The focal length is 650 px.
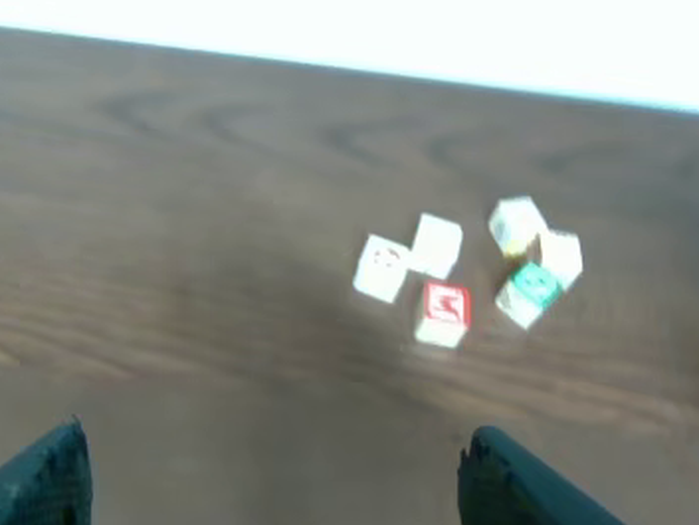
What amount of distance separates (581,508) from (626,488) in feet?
1.338

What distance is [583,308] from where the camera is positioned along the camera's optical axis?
0.513 meters

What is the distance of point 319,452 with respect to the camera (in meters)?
0.408

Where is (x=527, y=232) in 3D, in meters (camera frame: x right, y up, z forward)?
(0.134, 0.023, 0.509)

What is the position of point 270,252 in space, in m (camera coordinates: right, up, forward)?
(-0.061, 0.008, 0.488)

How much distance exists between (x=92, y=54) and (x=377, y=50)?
273 mm

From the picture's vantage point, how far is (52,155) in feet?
1.648

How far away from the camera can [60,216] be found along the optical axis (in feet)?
1.540

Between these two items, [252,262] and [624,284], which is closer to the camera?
[252,262]

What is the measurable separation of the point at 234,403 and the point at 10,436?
137mm

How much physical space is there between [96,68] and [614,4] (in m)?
0.472

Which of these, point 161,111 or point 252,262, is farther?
point 161,111

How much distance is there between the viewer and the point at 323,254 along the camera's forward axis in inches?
19.53

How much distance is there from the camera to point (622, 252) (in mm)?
554

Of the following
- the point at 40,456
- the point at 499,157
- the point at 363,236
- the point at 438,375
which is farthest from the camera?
the point at 499,157

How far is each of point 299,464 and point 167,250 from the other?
7.24 inches

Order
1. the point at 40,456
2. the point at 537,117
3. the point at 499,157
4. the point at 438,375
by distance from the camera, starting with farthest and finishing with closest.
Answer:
the point at 537,117 → the point at 499,157 → the point at 438,375 → the point at 40,456

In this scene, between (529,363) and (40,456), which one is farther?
(529,363)

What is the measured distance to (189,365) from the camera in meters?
0.423

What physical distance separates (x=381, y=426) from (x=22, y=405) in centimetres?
22.7

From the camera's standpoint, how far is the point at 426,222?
494mm

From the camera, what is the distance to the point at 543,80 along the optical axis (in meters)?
0.650

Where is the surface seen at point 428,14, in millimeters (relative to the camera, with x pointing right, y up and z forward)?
(71, 226, 588)
